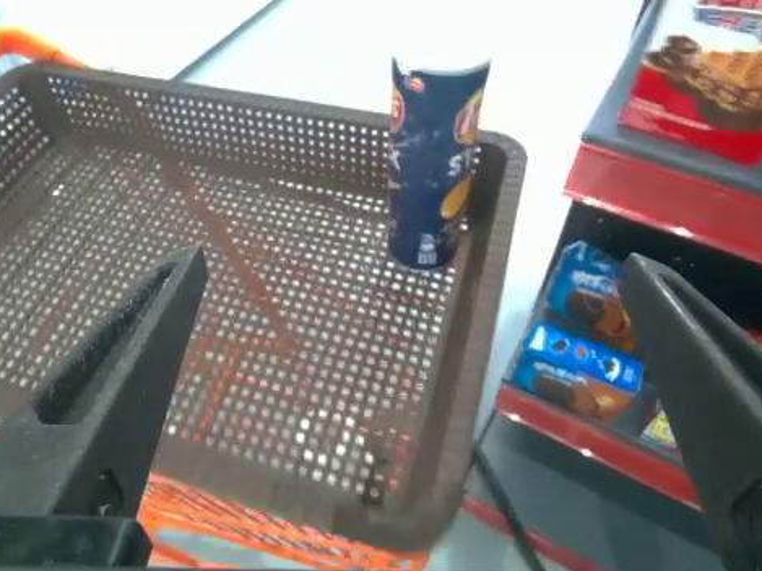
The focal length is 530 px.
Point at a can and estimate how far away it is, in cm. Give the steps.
Position in the image: (431, 163)
Edges: (391, 163), (475, 167)
Apparent size = √((475 − 391)² + (167 − 163)²) = 84 px
Physical size ≈ 6.4 cm
Depth = focal length × physical size / apparent size = 530 × 6.4 / 84 = 40.4 cm
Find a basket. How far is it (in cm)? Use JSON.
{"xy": [95, 244], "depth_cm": 51.5}
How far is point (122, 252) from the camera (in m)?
0.508
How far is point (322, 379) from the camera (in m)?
0.429
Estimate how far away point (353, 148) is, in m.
0.513
